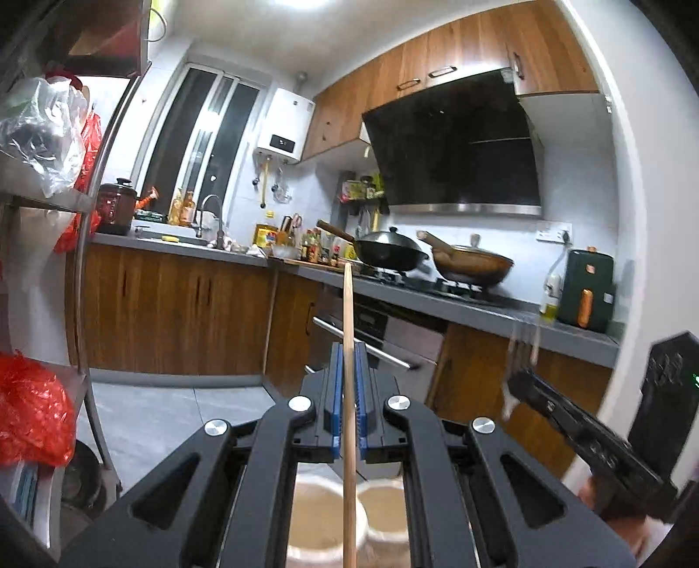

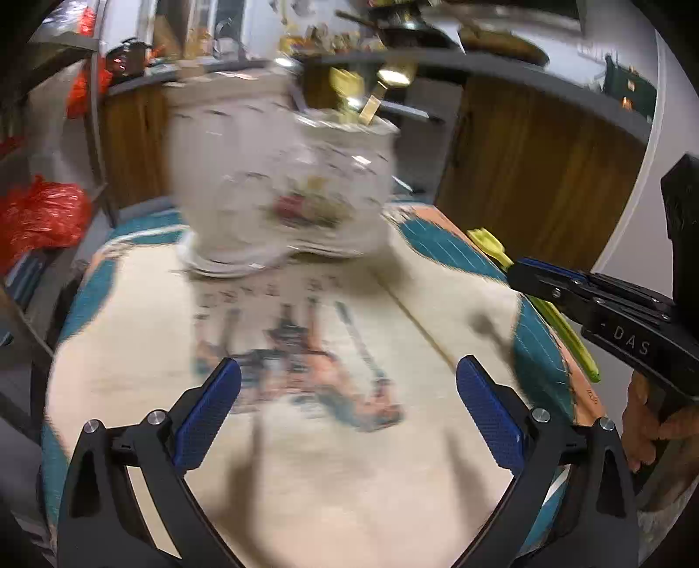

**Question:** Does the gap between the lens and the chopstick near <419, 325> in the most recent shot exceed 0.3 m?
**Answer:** No

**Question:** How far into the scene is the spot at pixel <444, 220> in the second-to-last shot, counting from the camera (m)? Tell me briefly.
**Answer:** Roughly 1.31 m.

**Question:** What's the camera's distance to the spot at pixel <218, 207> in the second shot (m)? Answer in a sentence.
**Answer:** I'd estimate 0.15 m.

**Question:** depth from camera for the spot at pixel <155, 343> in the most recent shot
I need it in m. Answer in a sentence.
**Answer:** The depth is 0.15 m.

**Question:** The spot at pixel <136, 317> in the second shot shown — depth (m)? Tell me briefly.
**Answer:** About 0.16 m.

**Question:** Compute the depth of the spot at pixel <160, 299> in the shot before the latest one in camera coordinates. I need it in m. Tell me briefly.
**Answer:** Around 1.10 m.

